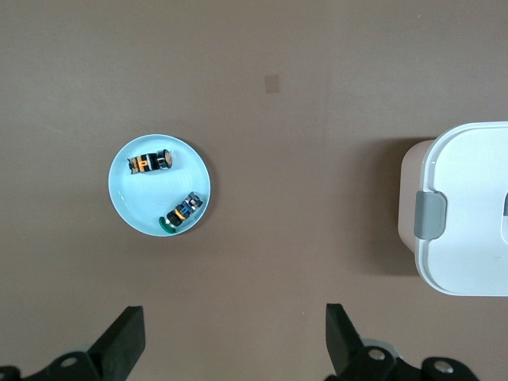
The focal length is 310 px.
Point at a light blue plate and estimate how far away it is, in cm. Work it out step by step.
Position in the image: (144, 198)
Endpoints: (159, 135), (159, 236)
Size in the image = 236 - 135 = 101 px
True size: about 18.2 cm
Distance from the camera = focal length * true size / size in the image = 310 * 18.2 / 101 = 55.9 cm
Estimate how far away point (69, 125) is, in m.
0.553
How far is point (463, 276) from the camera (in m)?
0.418
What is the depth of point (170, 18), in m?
0.516
